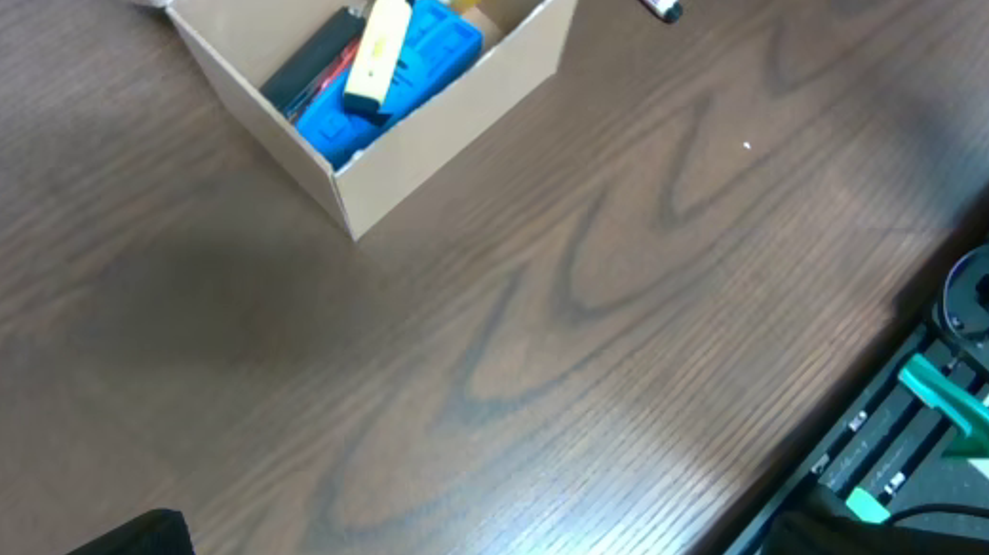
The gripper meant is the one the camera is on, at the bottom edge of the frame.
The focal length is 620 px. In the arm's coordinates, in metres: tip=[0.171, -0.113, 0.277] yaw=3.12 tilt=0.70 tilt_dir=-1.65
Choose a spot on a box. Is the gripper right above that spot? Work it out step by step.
Box: at (244, 23)
Going straight down, the gripper lands at: (442, 497)
Gap right in the picture ≈ -0.128 m
Gap up in the picture ≈ 0.280 m
Picture right, in the arm's axes = (cos(yaw), sin(yaw)) = (cos(3.12), sin(3.12)) = (-1.000, 0.022)
Picture up, in the arm's axes = (-sin(yaw), cos(yaw)) = (-0.022, -1.000)
Move = gap right × picture right + gap up × picture up = -0.128 × (-1.000, 0.022) + 0.280 × (-0.022, -1.000) = (0.122, -0.283) m
Goal = tip + move = (0.171, -0.113) + (0.122, -0.283) = (0.293, -0.396) m
Distance to move = √(0.122² + (-0.283)²) = 0.308 m
Lined up (within 0.02 m)? 0.308 ≥ 0.02, so no
